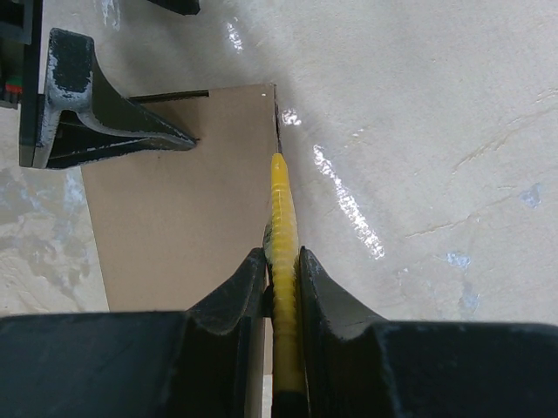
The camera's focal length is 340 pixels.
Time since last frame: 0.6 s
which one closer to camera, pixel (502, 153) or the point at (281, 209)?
I'd say the point at (281, 209).
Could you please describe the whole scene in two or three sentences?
Dark jaws at the bottom of the view hold a slim yellow object upright. Beyond it, a flat brown item that looks like cardboard rests on a pale, worn surface. Another black mechanical part reaches in from the upper left and touches the brown item.
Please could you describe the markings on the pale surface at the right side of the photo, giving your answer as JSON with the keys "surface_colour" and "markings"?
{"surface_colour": "pale grey", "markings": ["bluish patches", "faint brownish streaks"]}
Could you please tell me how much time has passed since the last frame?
It has been 0.6 s since the last frame.
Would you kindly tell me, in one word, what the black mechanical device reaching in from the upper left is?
Gripper
